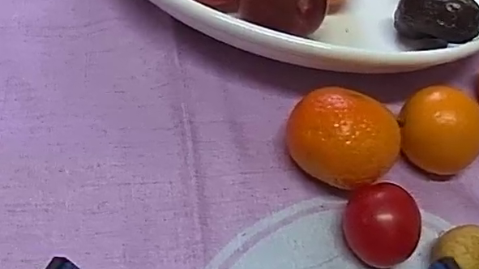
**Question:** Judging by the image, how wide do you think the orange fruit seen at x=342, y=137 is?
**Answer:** About 4.2 cm.

